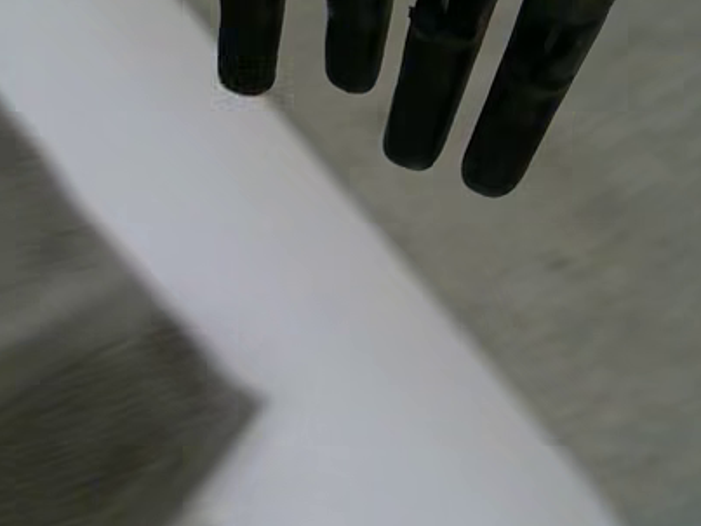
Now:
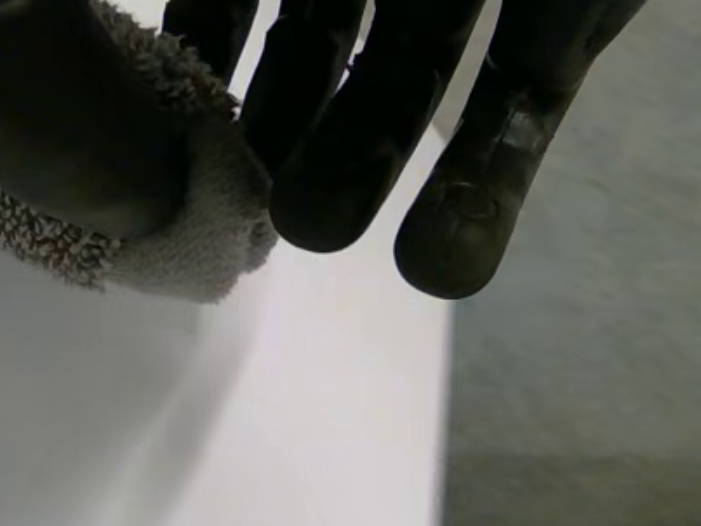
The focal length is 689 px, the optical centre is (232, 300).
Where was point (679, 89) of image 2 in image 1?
out of view
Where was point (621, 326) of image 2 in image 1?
out of view
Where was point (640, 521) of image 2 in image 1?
out of view
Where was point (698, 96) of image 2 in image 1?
out of view
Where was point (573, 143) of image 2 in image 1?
out of view
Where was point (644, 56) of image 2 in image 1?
out of view
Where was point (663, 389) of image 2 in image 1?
out of view
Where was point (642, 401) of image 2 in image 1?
out of view
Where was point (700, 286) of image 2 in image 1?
out of view
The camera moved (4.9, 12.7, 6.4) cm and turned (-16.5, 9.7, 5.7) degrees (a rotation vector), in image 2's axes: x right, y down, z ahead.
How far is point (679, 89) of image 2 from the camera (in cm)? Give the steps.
Match in image 1: out of view, so can't triangulate
Depth ≈ 55.8 cm
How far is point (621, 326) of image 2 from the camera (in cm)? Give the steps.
Match in image 1: out of view, so can't triangulate
Depth ≈ 68.4 cm
